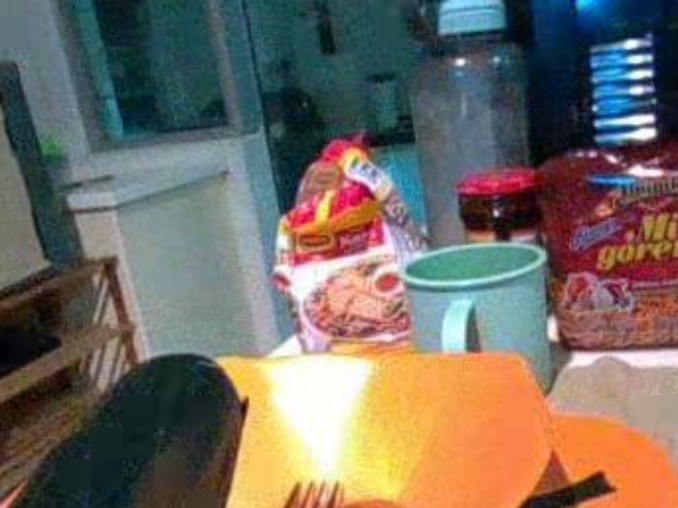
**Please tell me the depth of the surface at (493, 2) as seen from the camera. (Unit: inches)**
Roughly 23 in.

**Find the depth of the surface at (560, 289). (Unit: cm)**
Maybe 48 cm.

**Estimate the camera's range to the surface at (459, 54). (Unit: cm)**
About 57 cm from the camera.

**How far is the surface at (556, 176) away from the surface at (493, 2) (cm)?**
Roughly 17 cm in a straight line.

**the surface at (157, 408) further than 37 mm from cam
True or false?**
true

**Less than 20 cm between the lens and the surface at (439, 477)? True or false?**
false

